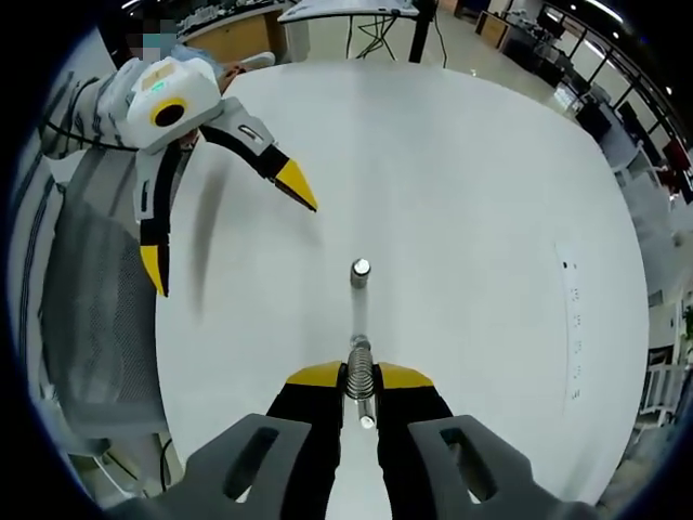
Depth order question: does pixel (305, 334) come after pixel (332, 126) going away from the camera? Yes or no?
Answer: No.
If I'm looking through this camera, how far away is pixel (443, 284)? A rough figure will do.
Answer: 229 millimetres.
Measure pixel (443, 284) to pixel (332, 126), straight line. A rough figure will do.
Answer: 256 millimetres.
